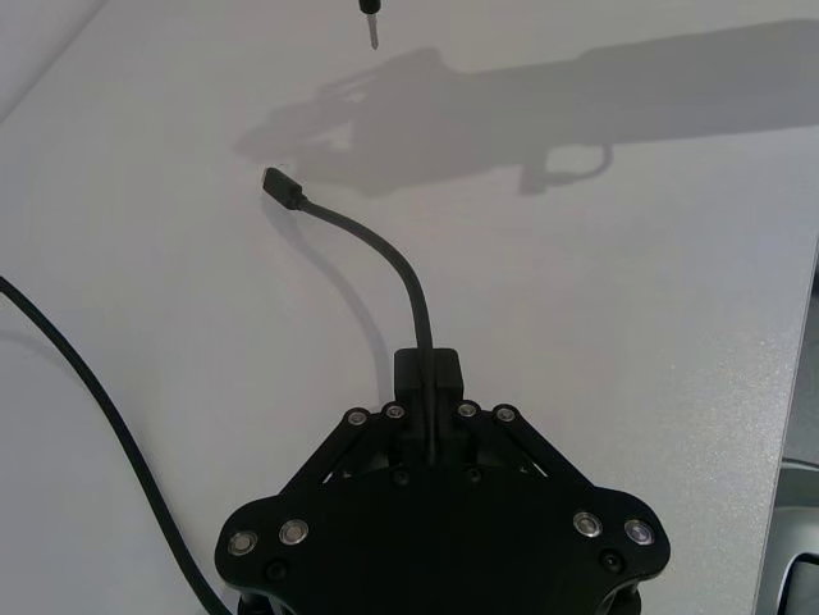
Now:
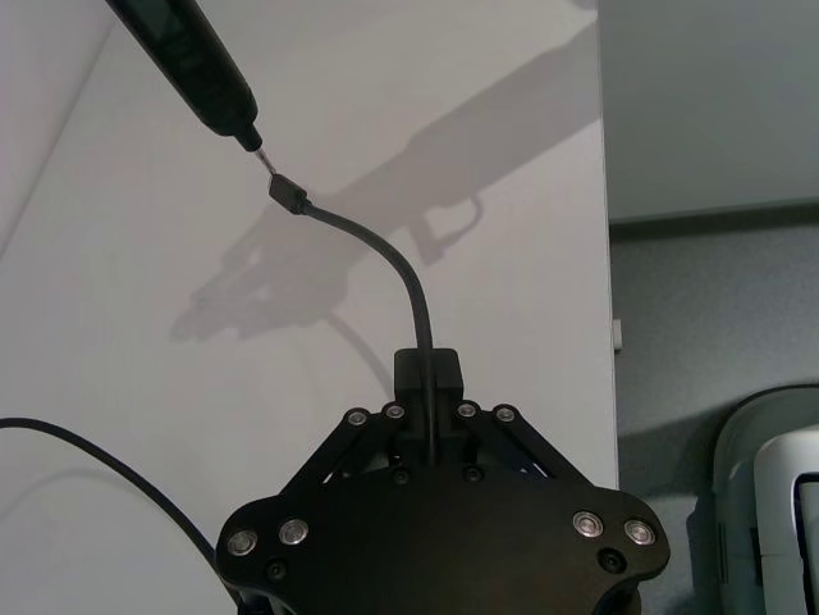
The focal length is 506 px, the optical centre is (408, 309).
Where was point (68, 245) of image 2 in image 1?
[159, 72]
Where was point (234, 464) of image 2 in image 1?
[299, 358]
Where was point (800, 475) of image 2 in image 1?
[801, 554]
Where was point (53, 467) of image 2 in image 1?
[93, 298]
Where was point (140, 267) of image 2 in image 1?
[234, 116]
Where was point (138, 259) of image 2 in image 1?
[234, 108]
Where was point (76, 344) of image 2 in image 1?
[146, 177]
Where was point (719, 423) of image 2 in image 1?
hidden
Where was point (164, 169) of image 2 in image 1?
[282, 22]
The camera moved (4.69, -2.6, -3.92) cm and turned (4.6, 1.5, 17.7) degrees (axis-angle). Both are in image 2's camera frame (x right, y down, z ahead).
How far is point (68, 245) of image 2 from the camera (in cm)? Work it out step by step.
Same point in image 1: (159, 72)
Lens distortion: small
Without the rotation = (159, 72) rotated by (-4.6, -1.5, -17.7) degrees = (96, 203)
Disparity in y = 203 - 245 = -42 px
Pixels from centre = 203 - 309 = -106 px
Depth = (focal length × move down - pixels from centre × move ahead) / disparity = (506 × (-2.6) - (-106) × (-3.92)) / (-42) = (-1315.6 - 415.52) / (-42) = -1731.12 / (-42) = 41.2 cm
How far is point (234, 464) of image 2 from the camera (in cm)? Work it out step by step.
Same point in image 1: (299, 358)
Lens distortion: small
Without the rotation = (299, 358) rotated by (-4.6, -1.5, -17.7) degrees = (310, 433)
Disparity in x = 310 - 234 = 76 px
Pixels from centre = 310 - 408 = -98 px
Depth = (focal length × move right - pixels from centre × move ahead) / disparity = (506 × 4.69 - (-98) × (-3.92)) / 76 = (2373.14 - 384.16) / 76 = 1988.98 / 76 = 26.2 cm
